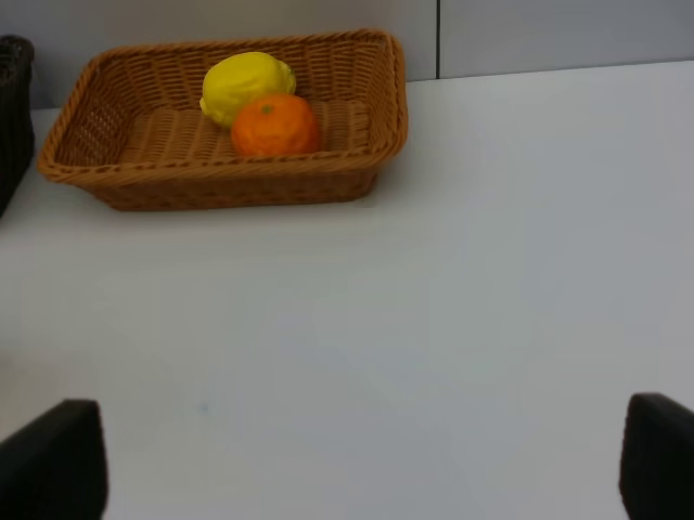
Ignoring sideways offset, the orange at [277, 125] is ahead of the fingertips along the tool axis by 17 in.
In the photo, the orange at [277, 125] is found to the left of the gripper.
